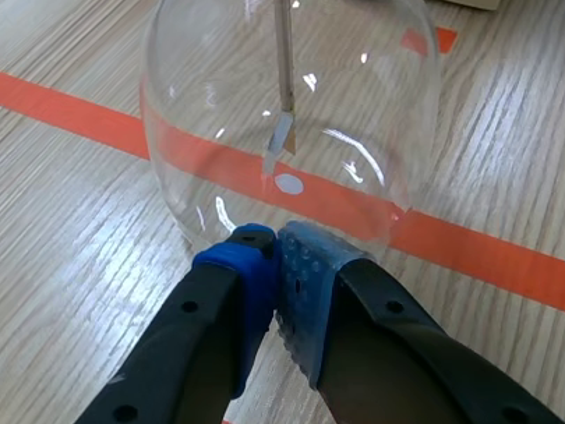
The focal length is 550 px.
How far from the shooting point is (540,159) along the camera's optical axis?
0.226 metres

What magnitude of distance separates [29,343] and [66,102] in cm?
12.4

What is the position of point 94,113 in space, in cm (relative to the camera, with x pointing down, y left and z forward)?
(-4.6, 8.8, 25.0)

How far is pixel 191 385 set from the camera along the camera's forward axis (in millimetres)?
86

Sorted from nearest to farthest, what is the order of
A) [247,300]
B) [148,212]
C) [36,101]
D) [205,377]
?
[205,377] < [247,300] < [148,212] < [36,101]

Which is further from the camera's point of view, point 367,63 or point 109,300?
point 109,300

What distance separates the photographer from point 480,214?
0.211 m

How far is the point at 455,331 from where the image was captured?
18.3cm

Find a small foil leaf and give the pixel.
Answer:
[281,134]

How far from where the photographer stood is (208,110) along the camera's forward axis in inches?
5.75

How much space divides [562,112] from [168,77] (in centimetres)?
17.6

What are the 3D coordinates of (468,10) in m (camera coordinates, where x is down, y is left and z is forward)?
(-0.102, -0.093, 0.288)

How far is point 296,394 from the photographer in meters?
0.171

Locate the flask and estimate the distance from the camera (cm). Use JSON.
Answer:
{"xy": [202, 89], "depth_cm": 14.3}

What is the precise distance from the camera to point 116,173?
0.747ft

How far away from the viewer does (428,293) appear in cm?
19.1

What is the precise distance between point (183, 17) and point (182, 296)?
0.249 feet

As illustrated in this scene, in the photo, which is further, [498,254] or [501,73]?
[501,73]
